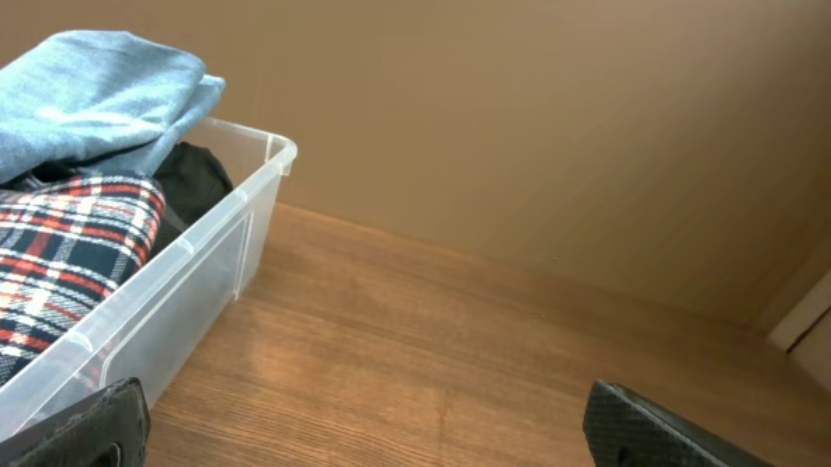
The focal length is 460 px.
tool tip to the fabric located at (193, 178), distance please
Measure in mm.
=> The fingertips are 349 millimeters from the fabric located at (193, 178).
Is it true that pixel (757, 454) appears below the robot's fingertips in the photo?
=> Yes.
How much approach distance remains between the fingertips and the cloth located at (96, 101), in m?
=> About 0.316 meters, forward only.
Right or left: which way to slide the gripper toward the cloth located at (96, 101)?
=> Left.
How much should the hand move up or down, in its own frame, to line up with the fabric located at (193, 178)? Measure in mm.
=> For the arm to point straight at the fabric located at (193, 178), its up/down shift in the tool frame is 48 millimeters down.
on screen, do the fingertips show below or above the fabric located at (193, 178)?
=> The fingertips appear below the fabric located at (193, 178) in the frame.
